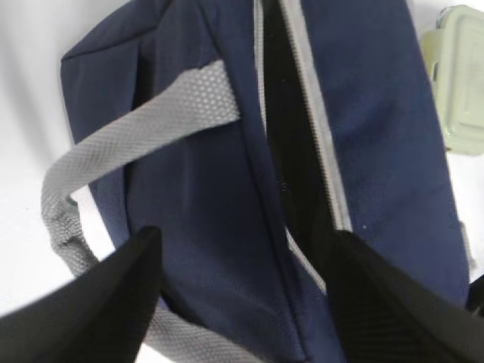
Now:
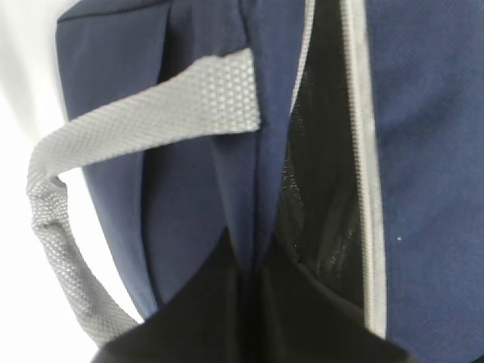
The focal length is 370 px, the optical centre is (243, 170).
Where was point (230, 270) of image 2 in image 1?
on the gripper
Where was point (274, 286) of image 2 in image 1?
on the gripper
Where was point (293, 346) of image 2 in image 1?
on the gripper
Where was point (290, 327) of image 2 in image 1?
on the gripper
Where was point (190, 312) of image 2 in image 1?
on the gripper
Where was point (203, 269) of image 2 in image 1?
on the gripper
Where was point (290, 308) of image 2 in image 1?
on the gripper
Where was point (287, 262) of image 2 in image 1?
on the gripper
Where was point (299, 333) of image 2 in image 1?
on the gripper
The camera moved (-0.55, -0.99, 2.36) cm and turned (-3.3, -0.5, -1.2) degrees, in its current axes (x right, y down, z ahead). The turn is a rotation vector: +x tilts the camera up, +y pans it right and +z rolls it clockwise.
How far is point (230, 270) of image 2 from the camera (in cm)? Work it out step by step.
Match in image 1: it moves with the camera, so can't triangulate
Depth ≈ 9.5 cm
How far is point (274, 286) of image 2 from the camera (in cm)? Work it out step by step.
Match in image 1: it moves with the camera, so can't triangulate
Depth ≈ 8.9 cm
